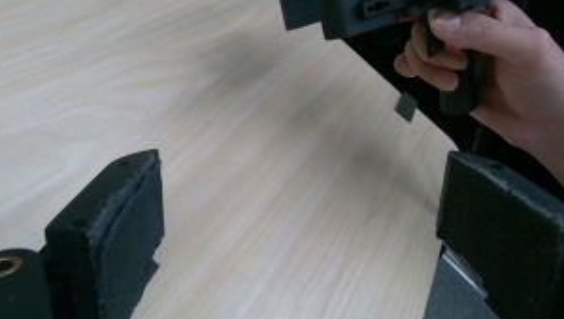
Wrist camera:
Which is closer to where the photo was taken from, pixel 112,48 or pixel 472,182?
pixel 472,182
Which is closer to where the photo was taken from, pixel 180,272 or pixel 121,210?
pixel 121,210
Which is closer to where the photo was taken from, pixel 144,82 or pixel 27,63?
pixel 27,63
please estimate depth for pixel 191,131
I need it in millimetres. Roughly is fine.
270
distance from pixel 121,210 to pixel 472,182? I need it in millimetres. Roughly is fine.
71
